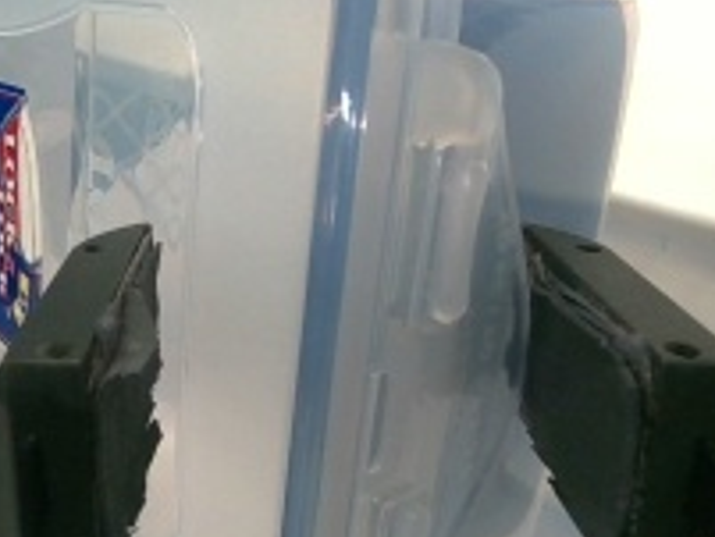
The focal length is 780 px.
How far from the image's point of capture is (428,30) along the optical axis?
0.08 meters

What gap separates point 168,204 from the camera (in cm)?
10.9

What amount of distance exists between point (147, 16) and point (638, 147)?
381 millimetres

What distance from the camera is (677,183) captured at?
41.4cm

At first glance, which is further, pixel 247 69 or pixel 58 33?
pixel 58 33

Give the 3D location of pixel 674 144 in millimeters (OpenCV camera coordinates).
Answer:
(166, -67, 429)

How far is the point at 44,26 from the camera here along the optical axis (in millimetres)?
148

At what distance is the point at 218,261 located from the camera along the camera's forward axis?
9.4 centimetres

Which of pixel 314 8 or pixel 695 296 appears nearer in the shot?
pixel 314 8

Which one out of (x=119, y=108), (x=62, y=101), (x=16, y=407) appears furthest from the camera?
(x=62, y=101)

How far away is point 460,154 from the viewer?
82mm

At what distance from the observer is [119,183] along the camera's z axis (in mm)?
127

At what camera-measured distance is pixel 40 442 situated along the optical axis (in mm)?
67

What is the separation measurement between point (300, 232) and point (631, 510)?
0.04 meters

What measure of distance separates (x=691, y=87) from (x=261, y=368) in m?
0.42

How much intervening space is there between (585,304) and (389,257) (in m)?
0.02

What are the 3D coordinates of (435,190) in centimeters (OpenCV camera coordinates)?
(0.8, -0.8, 8.2)

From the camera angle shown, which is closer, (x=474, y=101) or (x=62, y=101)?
(x=474, y=101)

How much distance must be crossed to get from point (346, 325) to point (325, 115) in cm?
2.1

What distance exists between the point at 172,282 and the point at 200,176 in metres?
0.02

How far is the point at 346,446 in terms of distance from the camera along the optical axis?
0.08 metres

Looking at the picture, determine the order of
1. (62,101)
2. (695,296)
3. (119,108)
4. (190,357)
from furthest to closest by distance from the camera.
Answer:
(695,296), (62,101), (119,108), (190,357)

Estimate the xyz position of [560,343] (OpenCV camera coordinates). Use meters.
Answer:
(0.023, 0.008, 0.092)
